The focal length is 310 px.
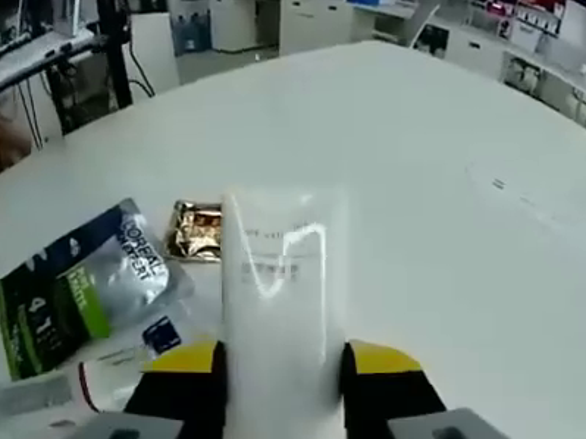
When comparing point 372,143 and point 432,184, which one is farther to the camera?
point 372,143

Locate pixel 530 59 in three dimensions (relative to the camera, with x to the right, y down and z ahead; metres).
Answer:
(1.651, -1.079, 1.440)

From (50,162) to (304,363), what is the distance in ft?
1.31

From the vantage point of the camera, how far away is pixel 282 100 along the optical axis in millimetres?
421

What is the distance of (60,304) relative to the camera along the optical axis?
0.17 metres

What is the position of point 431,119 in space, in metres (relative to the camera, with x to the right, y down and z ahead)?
(0.203, -0.144, 0.404)

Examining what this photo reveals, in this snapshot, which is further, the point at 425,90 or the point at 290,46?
the point at 290,46

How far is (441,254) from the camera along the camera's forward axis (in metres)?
0.22

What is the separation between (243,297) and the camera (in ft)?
0.33

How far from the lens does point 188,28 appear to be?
3171 mm

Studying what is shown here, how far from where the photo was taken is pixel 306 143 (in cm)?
33.4

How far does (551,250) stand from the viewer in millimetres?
225

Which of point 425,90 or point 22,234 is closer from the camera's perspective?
point 22,234

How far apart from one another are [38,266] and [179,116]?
0.884ft

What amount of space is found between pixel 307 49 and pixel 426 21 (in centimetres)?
125.6

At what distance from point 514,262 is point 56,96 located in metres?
1.77

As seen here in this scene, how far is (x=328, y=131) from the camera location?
0.36 m
